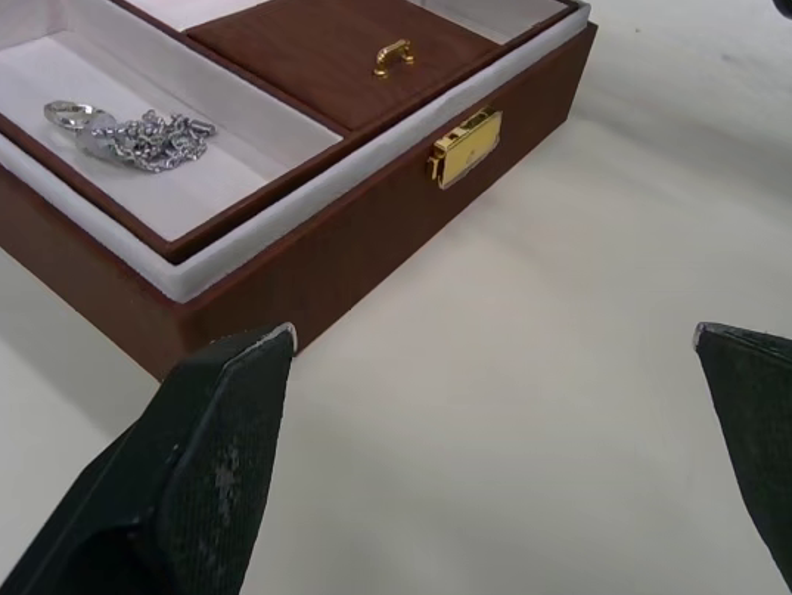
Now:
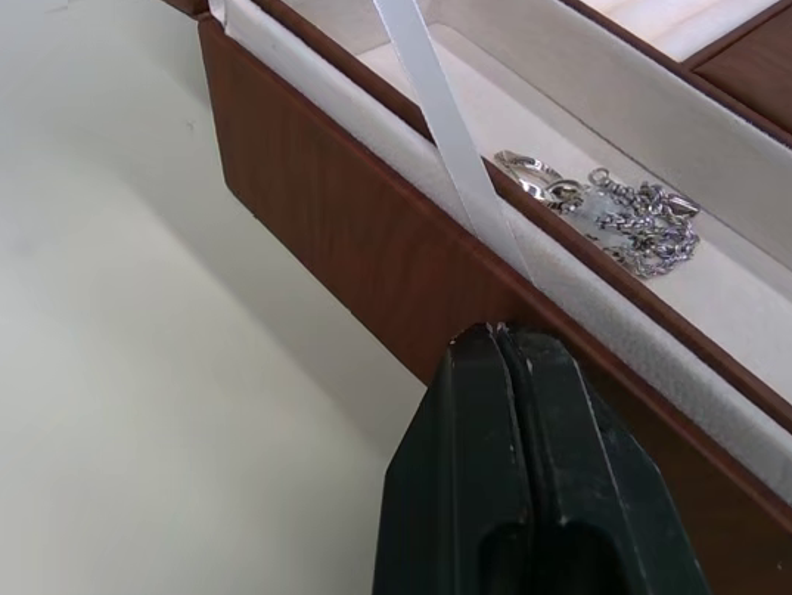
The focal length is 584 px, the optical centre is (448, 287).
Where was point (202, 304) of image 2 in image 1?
out of view
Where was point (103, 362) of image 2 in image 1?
out of view
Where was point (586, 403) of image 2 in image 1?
on the gripper
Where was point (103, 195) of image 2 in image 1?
out of view
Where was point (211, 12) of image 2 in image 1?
out of view
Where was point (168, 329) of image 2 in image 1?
out of view
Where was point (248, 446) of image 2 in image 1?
out of view
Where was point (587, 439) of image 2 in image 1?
on the gripper
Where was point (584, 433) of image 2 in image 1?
on the gripper
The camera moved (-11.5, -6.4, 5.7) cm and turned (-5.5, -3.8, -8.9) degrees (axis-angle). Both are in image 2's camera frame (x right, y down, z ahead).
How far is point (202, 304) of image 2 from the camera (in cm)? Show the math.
Same point in image 1: out of view, so can't triangulate
Estimated depth ≈ 14.7 cm
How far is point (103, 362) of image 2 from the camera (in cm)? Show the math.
Same point in image 1: out of view, so can't triangulate
Estimated depth ≈ 13.4 cm
